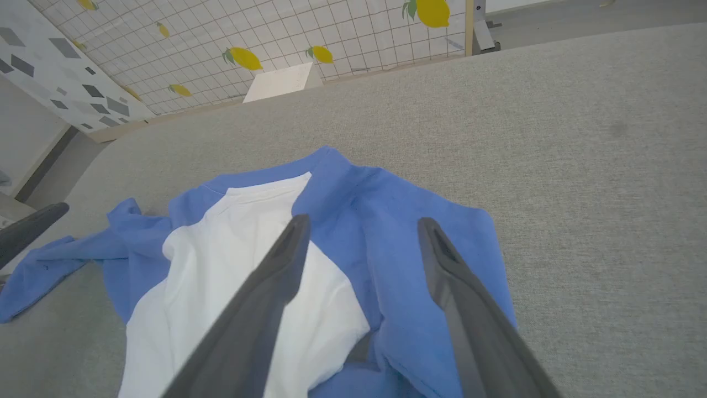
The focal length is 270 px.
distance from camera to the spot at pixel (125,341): 25 cm.
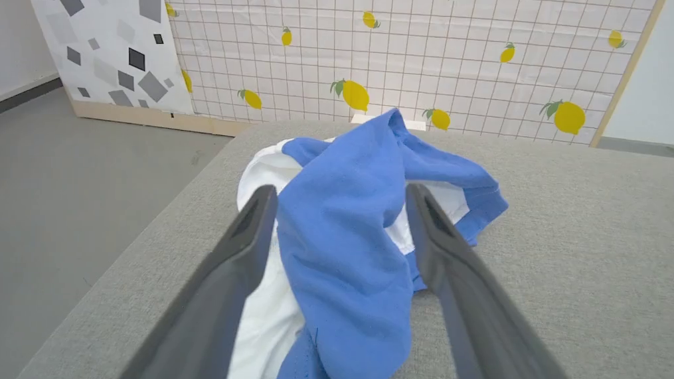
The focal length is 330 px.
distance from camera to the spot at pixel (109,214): 88 cm.
